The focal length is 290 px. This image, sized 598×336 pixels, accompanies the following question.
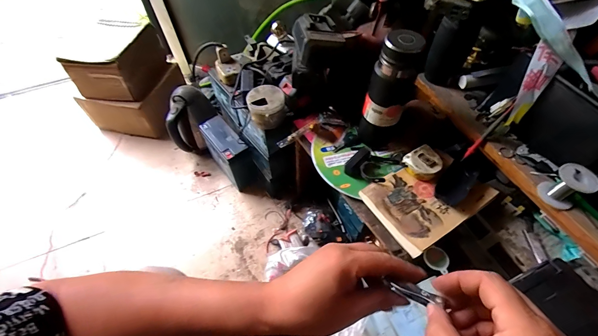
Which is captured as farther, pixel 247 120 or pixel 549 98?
pixel 247 120

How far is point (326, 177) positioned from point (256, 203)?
36.4 cm

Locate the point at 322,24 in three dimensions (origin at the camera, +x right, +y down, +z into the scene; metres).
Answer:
(0.051, -0.314, 0.625)

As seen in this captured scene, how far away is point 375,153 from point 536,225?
33.8 cm

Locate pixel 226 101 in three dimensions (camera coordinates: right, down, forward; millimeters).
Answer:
(-211, -195, 835)

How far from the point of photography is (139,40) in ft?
3.243

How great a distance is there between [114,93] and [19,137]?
2.174 ft

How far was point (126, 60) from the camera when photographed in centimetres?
107.0

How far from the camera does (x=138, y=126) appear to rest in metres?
1.085

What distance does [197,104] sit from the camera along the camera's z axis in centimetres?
94.4

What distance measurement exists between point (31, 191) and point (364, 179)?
1368 mm

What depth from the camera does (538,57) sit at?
1.421ft

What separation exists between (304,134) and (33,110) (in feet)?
4.364

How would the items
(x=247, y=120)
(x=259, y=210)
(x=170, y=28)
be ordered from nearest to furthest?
(x=247, y=120), (x=259, y=210), (x=170, y=28)

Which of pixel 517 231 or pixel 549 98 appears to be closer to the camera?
pixel 549 98

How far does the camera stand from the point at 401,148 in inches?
26.04

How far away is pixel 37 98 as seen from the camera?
1.251 meters

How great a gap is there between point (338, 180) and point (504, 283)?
1.327 feet

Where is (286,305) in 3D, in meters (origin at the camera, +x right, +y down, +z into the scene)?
(-0.011, 0.119, 0.247)

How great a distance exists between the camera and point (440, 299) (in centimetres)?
23.7

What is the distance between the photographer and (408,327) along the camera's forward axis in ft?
1.490

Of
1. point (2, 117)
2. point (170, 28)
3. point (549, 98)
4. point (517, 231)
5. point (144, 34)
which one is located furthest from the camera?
point (2, 117)
